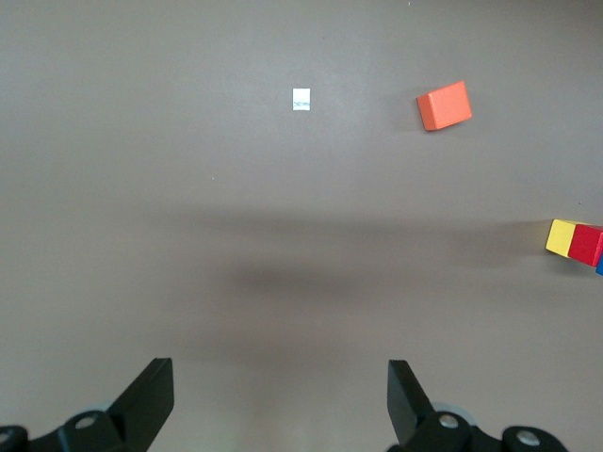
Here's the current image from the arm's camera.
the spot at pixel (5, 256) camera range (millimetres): 555
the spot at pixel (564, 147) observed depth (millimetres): 531
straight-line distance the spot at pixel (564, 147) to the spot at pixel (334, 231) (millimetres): 358
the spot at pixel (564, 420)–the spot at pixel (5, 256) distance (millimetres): 964
